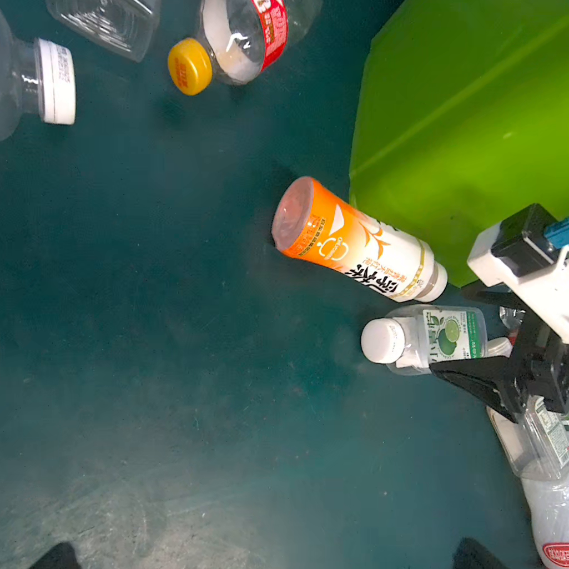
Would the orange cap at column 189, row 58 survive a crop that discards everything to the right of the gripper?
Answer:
yes
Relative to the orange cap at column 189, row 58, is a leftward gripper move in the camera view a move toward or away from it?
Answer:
toward
